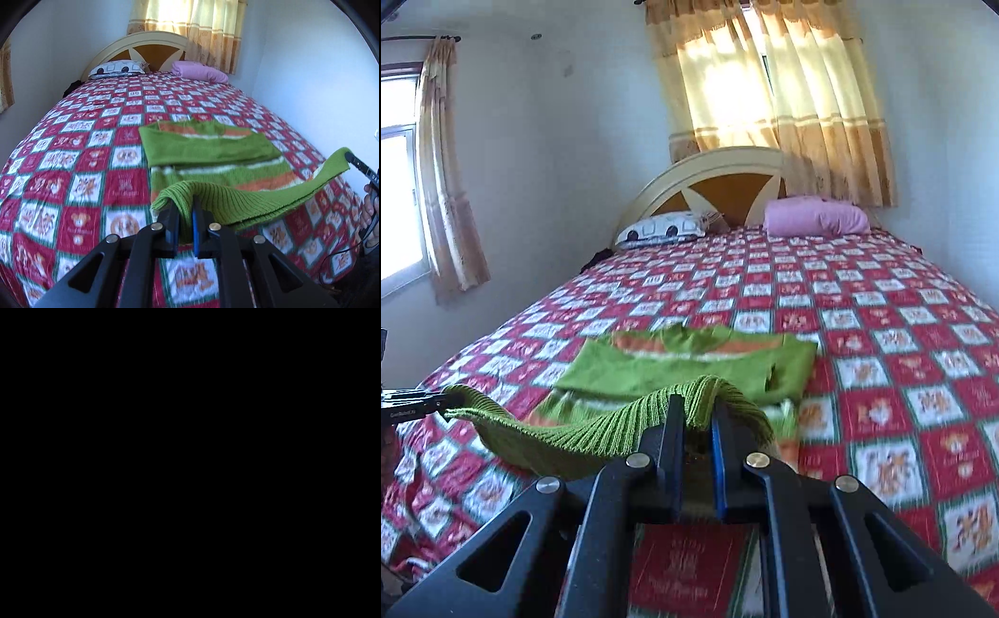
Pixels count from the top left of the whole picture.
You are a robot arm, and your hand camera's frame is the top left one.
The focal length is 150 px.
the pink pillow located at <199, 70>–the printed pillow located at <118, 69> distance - 81.0 cm
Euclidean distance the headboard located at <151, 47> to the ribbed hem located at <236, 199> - 186.3 cm
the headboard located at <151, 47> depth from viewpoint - 130.0 cm
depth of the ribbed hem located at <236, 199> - 15.2 cm
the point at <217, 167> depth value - 33.7 cm
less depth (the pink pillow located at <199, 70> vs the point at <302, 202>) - the point at <302, 202>
